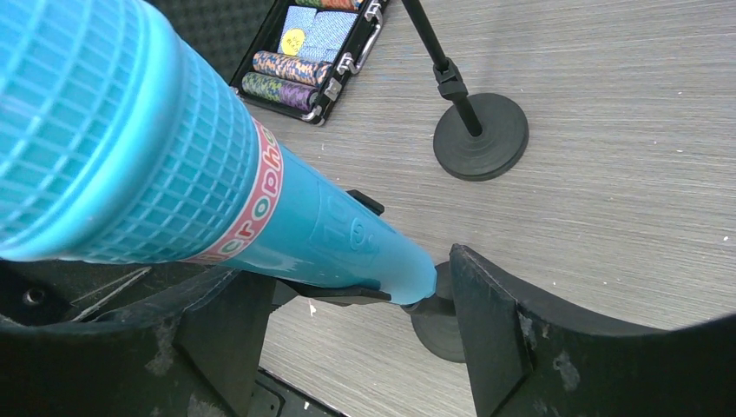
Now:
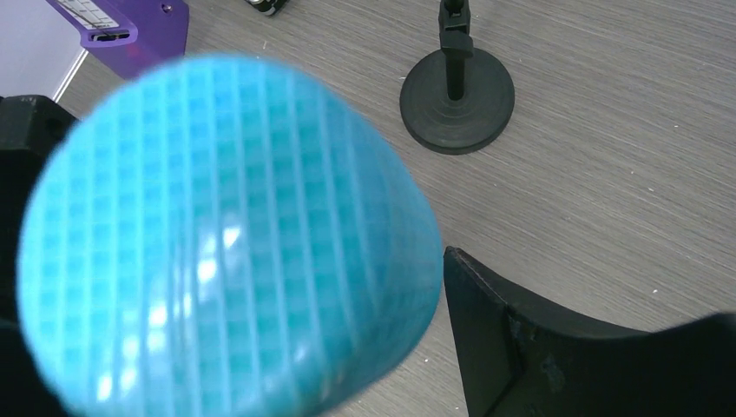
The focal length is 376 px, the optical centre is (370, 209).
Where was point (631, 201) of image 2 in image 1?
[665, 167]
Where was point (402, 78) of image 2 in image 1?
[431, 135]
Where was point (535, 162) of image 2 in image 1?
[563, 163]
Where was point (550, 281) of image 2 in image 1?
[615, 259]
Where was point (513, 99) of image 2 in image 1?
[525, 120]
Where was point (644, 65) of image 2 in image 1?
[629, 57]
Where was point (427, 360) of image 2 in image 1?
hidden
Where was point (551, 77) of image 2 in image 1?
[552, 93]
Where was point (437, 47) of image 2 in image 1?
[450, 103]
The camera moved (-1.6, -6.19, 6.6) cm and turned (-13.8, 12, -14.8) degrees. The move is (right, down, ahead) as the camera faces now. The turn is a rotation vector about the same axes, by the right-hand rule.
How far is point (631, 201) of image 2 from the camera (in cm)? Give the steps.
Same point in image 1: (665, 167)
Lens distortion: small
With the camera's turn undone = (665, 167) rotated by (13.8, -12, 14.8) degrees = (573, 145)
Shift in x = 573 - 631 = -58 px
Pixels from centre = 573 - 370 = 203 px
Depth = (focal length * move right - pixels from centre * move ahead) / shift = (376 * (-1.6) - 203 * 6.6) / (-58) = (-601.6 - 1339.8) / (-58) = -1941.4 / (-58) = 33.5 cm
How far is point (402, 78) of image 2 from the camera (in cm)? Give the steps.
Same point in image 1: (431, 135)
Lens distortion: small
With the camera's turn undone = (431, 135) rotated by (13.8, -12, 14.8) degrees = (384, 47)
Shift in y = 47 - 78 = -31 px
Pixels from centre = 47 - 209 = -162 px
Depth = (focal length * move down - pixels from centre * move ahead) / shift = (376 * (-6.19) - (-162) * 6.6) / (-31) = (-2327.44 - (-1069.2)) / (-31) = -1258.24 / (-31) = 40.6 cm
